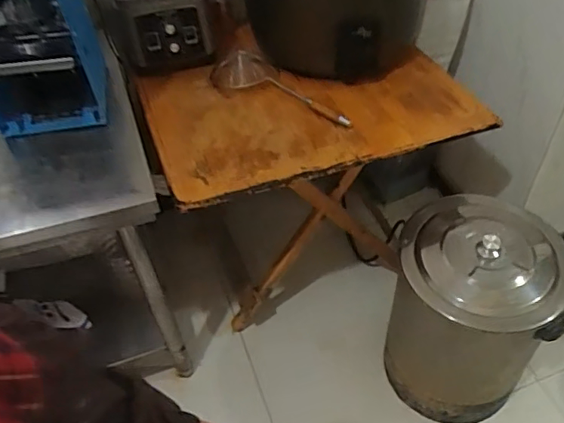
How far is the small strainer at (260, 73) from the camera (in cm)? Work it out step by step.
Edge pixels: (211, 79), (351, 121)
Physical size ≈ 35.4 cm
Size in the image = √((351 − 211)² + (121 − 79)²) = 146 px
Focal length ≈ 530 px
Depth = focal length × physical size ÷ size in the image = 530 × 35.4 ÷ 146 = 128.5 cm
